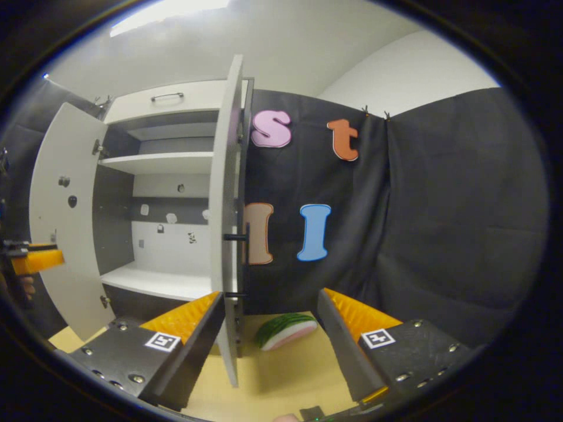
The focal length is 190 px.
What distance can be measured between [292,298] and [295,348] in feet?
1.094

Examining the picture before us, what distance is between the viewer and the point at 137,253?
661 millimetres

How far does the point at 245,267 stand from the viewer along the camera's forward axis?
18.38 inches

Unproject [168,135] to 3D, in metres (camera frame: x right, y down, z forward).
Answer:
(-0.461, -0.364, 0.616)

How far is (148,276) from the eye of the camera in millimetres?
544

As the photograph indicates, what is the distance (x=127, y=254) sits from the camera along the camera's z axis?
60.4 centimetres

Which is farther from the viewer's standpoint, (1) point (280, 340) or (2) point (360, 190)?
(2) point (360, 190)

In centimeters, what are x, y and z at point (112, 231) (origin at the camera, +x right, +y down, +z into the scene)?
(-64.7, 8.4, 49.7)

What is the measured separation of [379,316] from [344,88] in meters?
2.225

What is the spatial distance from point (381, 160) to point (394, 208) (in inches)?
12.39

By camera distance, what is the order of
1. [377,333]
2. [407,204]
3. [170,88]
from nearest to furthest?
[377,333], [170,88], [407,204]

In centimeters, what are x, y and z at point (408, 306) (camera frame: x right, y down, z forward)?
(66.8, 54.5, 68.1)

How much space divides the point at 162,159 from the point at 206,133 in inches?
11.31

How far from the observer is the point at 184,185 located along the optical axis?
700 millimetres

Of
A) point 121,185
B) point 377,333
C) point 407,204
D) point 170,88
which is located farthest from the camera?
point 407,204

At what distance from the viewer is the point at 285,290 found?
90.4 cm

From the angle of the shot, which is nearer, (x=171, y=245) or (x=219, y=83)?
(x=219, y=83)

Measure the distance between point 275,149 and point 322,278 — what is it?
2.561 ft

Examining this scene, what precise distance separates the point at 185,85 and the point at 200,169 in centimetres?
34.9

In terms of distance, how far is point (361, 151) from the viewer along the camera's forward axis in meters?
0.920

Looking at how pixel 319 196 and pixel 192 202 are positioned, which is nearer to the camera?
pixel 192 202

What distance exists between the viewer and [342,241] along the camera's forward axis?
94.0 cm

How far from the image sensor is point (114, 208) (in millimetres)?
514
